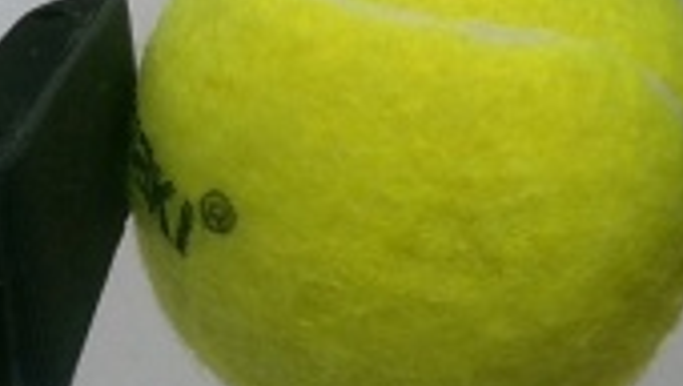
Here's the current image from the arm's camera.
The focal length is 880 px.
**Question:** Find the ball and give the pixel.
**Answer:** <423, 158>

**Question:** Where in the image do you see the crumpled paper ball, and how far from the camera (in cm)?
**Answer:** Not found

